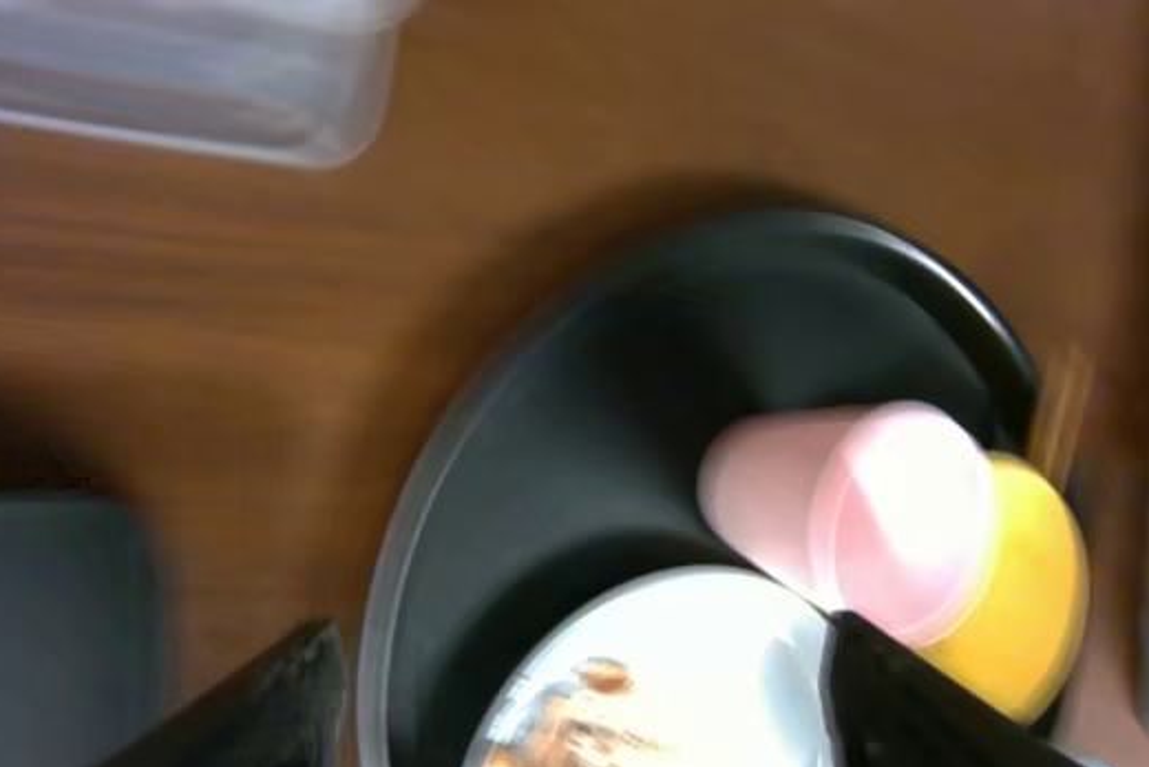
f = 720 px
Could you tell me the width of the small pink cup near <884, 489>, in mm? approx. 73 millimetres
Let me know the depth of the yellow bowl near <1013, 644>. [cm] approx. 32.6 centimetres
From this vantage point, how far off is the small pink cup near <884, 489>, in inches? approx. 10.5 inches
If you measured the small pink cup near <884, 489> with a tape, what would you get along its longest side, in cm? approx. 10.7 centimetres
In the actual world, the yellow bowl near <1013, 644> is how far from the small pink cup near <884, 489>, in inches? approx. 5.1 inches
